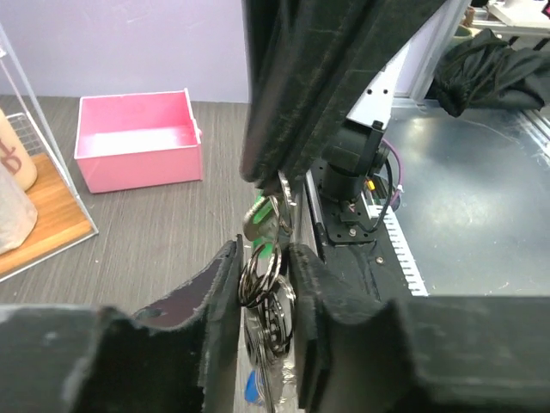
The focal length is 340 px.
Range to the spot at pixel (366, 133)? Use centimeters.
The camera is separated from the spot at pixel (366, 133) by 41.6 cm.
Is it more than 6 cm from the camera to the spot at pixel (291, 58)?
yep
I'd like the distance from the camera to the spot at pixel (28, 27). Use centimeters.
The spot at pixel (28, 27) has a depth from the camera of 58.0 cm.
